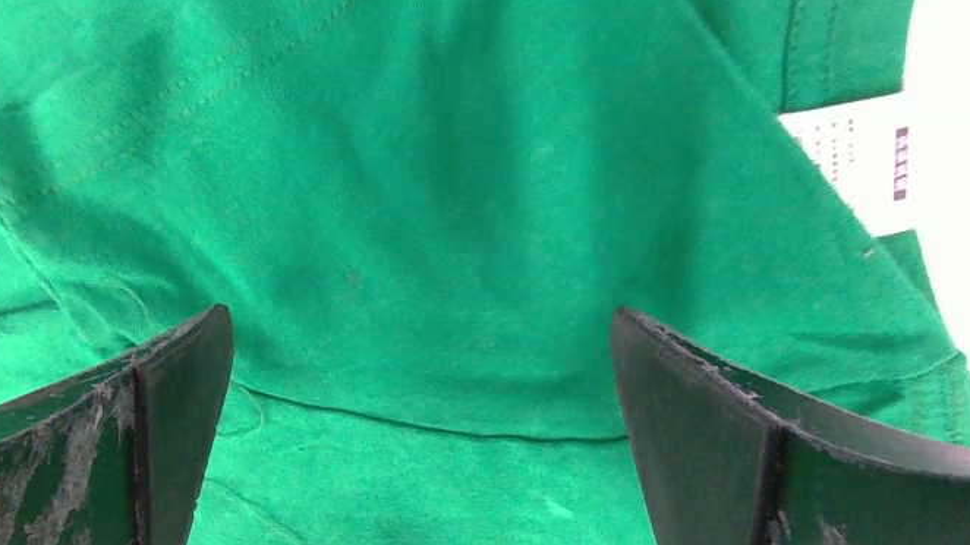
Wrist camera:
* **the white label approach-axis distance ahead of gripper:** 2.1cm
